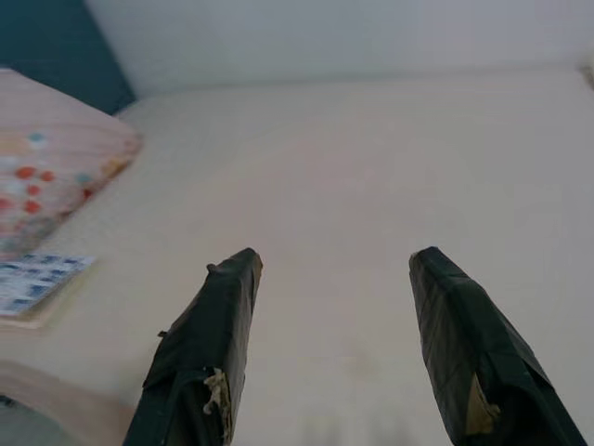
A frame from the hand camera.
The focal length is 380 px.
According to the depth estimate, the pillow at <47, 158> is 77 centimeters from the camera.
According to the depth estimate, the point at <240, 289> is 8 centimeters from the camera.
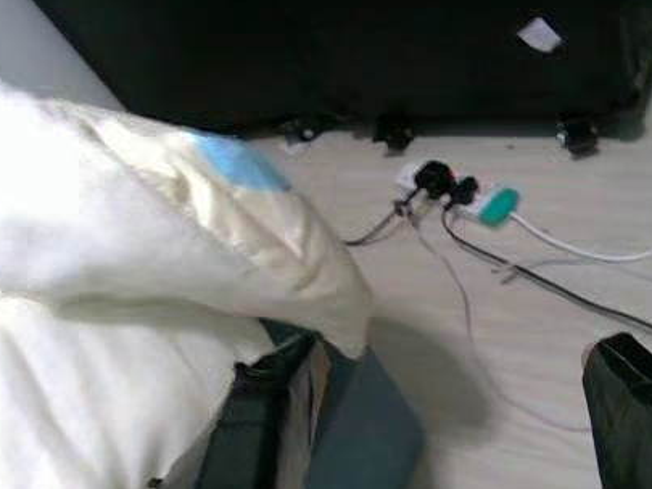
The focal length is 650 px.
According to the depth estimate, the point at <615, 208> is 75 centimeters from the camera.
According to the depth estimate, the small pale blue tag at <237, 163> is 35 centimeters from the camera.
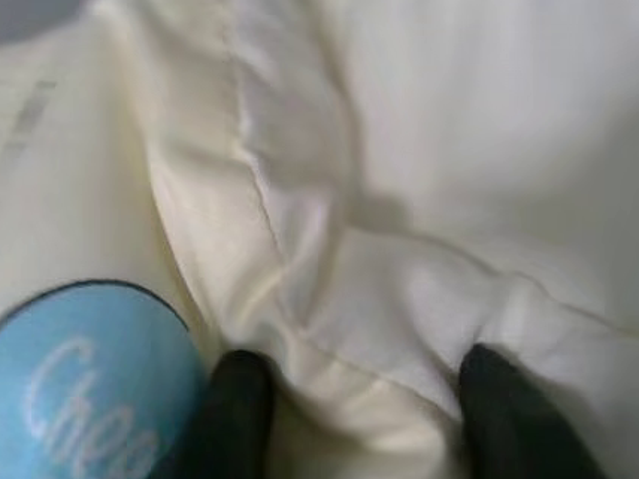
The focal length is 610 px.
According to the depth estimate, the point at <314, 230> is 10 centimeters from the camera.
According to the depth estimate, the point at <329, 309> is 10 centimeters from the camera.
